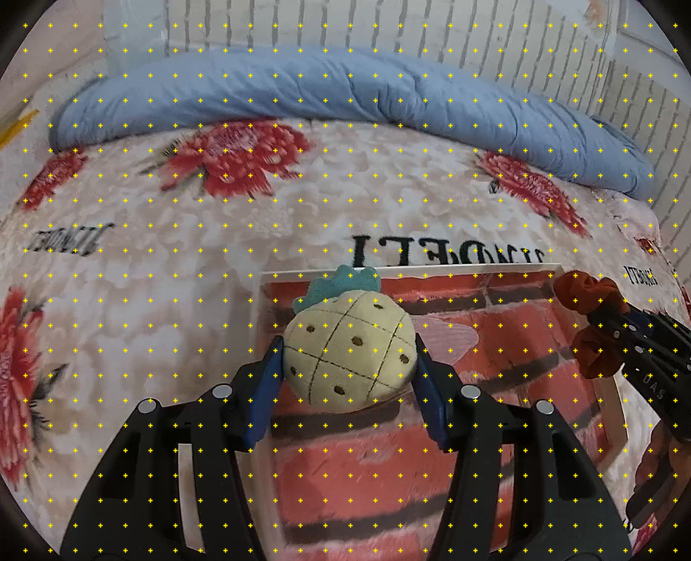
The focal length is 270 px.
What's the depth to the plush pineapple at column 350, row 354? 98 millimeters.
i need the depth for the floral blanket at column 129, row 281 199 millimeters.
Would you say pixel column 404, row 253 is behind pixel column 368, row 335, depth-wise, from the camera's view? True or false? True.
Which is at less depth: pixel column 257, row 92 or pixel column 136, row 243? Pixel column 136, row 243.
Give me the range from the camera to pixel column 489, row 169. 446 millimeters.
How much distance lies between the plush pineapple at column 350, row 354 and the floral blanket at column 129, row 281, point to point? 238 millimeters.
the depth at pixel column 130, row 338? 166 millimeters.
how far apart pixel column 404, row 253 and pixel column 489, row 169 348 millimeters.
